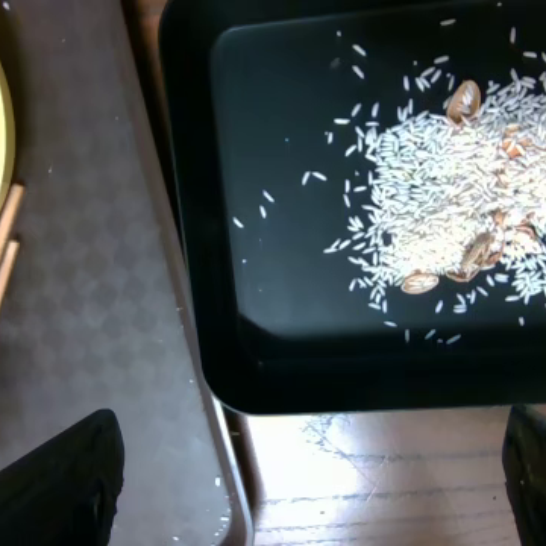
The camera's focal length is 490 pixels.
**Distance, please: fingertips to the black tray at (x=302, y=354). Round it. Reply in plain English.**
Measured from the fingertips, the black tray at (x=302, y=354) is 0.16 m away.

